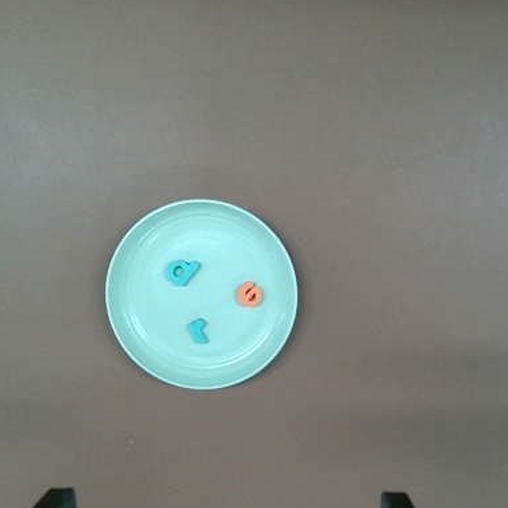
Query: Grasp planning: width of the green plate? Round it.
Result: 20 centimeters
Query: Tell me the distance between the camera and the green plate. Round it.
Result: 56 centimeters
